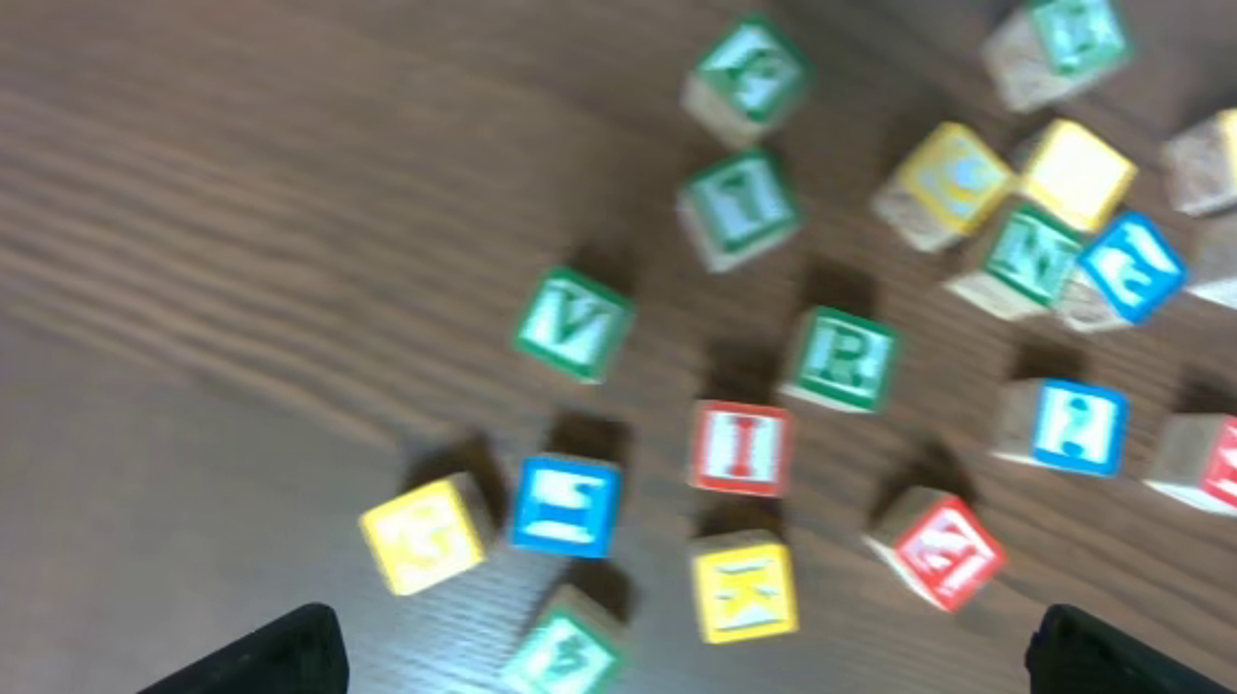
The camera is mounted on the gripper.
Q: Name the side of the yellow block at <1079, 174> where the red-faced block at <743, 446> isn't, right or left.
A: right
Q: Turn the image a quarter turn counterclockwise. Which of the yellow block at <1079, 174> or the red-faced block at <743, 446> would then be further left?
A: the yellow block
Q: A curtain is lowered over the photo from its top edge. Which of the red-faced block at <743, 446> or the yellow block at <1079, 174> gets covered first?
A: the yellow block
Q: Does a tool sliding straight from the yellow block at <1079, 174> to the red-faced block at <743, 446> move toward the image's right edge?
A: no
